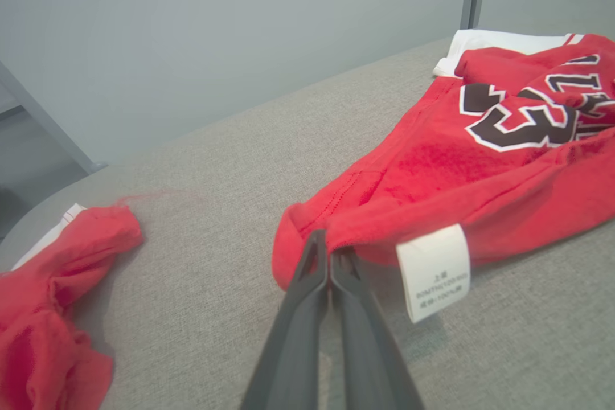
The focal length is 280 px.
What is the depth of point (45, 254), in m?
0.166
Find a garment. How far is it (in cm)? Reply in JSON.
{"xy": [527, 150], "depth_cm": 15.5}
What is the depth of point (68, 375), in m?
0.138
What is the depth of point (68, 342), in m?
0.137
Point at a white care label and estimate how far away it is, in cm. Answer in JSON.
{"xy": [433, 257], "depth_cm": 9.8}
